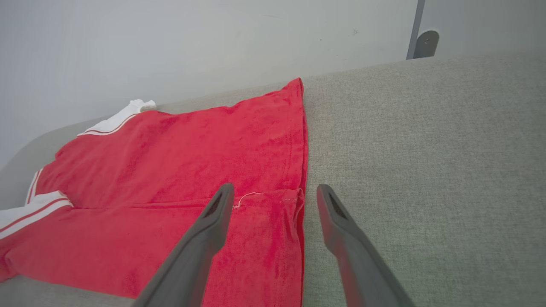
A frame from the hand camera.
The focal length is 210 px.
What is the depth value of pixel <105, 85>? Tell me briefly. Along the camera's viewing axis, pixel <105, 85> is 58.4 centimetres out.
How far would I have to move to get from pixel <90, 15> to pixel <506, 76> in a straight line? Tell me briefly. The direct distance between pixel <90, 15> and pixel <506, 76> works out to 69.4 centimetres.
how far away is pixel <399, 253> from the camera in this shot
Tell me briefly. The distance between the lens and pixel <399, 253> is 14.8 centimetres.
